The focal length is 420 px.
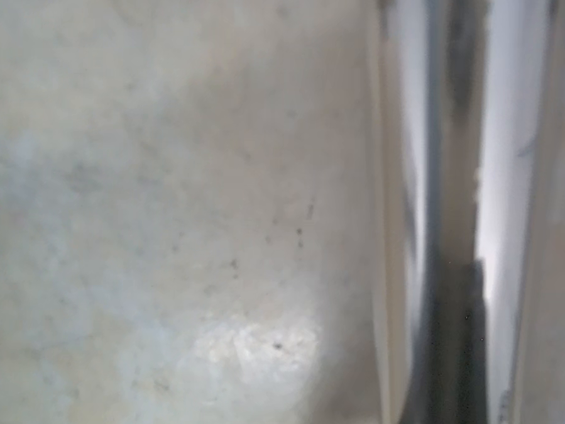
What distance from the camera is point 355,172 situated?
6.9 centimetres

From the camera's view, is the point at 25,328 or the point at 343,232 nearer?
the point at 343,232

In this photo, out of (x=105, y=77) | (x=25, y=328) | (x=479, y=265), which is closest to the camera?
(x=479, y=265)

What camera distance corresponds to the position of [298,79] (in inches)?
2.72

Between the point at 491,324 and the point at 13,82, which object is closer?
the point at 491,324

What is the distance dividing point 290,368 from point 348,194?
0.038 meters

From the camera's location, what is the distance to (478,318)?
2.48 inches

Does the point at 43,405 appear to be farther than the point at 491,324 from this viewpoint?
Yes

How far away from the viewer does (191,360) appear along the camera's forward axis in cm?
9.5

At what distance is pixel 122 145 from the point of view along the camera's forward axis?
0.085m

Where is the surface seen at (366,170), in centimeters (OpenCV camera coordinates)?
(1.4, -0.6, 6.8)

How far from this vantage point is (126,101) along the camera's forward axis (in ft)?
0.268

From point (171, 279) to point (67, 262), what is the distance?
0.022 m

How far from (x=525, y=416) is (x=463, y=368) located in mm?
20

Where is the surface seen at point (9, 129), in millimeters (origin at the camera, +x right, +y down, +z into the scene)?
(-46, -13, 92)

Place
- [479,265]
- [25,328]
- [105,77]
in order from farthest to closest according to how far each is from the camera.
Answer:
[25,328] → [105,77] → [479,265]

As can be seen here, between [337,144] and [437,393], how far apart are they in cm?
4.3

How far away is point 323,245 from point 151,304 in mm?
39

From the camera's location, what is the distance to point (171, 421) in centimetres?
10.4

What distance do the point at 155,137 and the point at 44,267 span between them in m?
0.039

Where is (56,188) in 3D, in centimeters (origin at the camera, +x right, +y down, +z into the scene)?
(-4.0, -0.4, 9.3)

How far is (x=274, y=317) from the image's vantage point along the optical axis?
0.278 ft

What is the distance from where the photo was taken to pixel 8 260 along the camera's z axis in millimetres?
103
